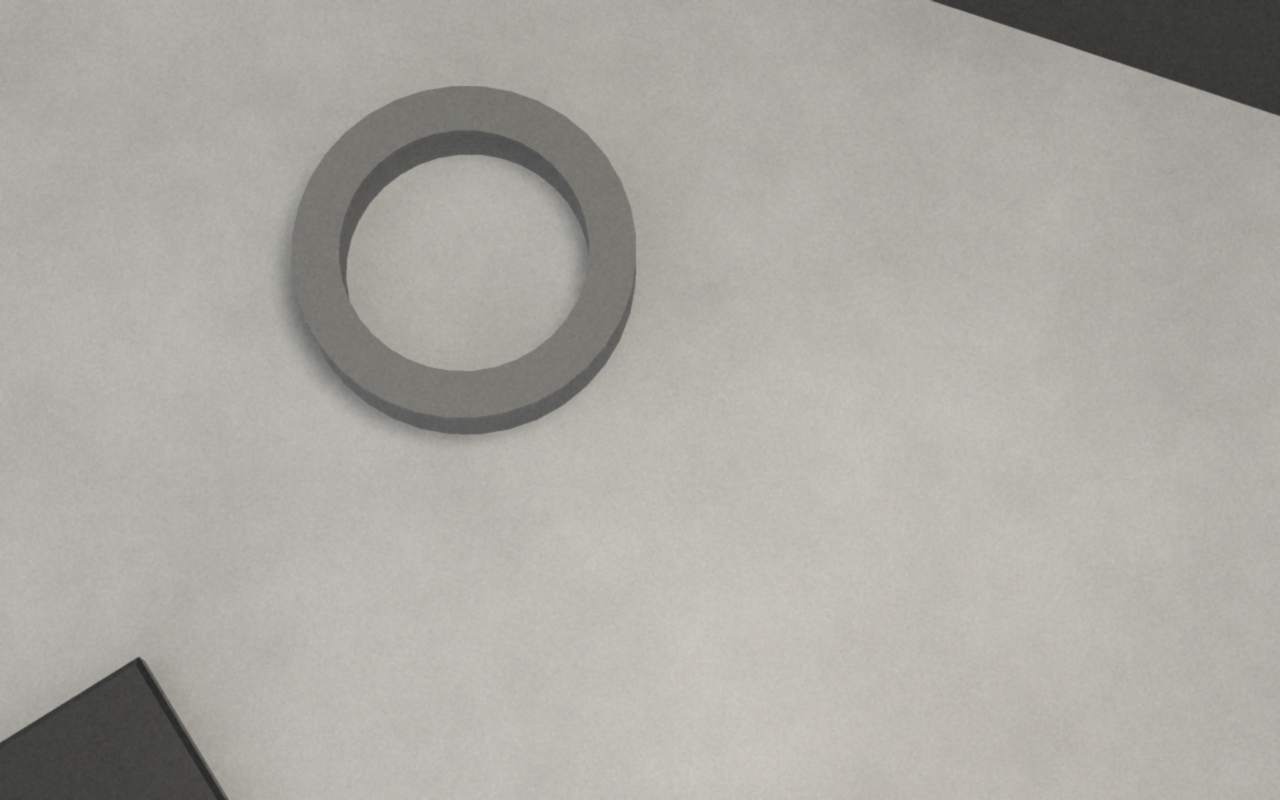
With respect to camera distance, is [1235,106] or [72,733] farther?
[1235,106]

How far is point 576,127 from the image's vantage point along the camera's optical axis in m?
0.840

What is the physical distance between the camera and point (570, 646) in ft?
2.720

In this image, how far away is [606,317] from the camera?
2.714 ft

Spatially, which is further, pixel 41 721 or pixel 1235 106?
pixel 1235 106

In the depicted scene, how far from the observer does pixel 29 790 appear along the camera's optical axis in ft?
2.633

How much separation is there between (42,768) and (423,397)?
156mm

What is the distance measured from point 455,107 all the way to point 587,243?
5.8 centimetres

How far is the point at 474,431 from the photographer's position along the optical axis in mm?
839

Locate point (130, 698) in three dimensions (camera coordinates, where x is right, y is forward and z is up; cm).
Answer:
(-15.0, 80.9, -8.8)

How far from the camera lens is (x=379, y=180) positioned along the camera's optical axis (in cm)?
85.1

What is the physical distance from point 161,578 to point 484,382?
116mm

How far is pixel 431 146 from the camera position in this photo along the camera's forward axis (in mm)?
850

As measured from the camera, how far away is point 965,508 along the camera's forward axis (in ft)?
2.754

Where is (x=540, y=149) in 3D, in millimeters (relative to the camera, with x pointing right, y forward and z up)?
(-30, 839, 77)

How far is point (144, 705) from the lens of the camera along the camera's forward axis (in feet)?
2.652

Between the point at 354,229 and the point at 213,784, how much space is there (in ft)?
0.583

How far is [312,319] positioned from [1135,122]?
0.875 ft

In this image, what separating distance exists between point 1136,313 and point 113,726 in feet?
1.104

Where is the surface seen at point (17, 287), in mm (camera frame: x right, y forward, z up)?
(-194, 853, 35)
